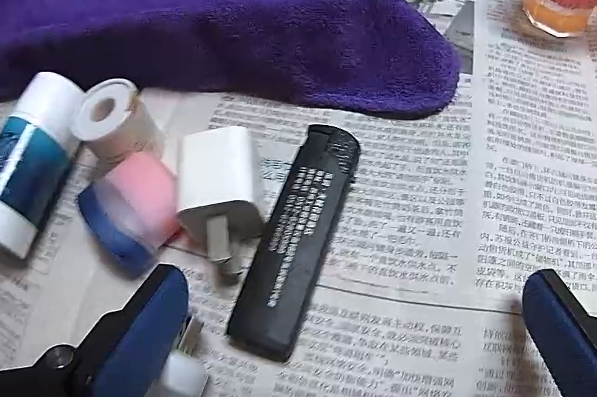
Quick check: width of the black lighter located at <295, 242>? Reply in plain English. The black lighter located at <295, 242> has a width of 2.0 cm.
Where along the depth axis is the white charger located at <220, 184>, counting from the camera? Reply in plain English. The camera is separated from the white charger located at <220, 184> by 12.0 cm.
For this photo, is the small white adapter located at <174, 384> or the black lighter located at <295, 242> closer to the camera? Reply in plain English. In the depth comparison of the small white adapter located at <174, 384> and the black lighter located at <295, 242>, the closer one is the small white adapter.
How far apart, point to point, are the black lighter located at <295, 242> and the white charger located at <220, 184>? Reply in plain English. Measured in 3D, the distance from the black lighter located at <295, 242> to the white charger located at <220, 184> is 2.8 cm.
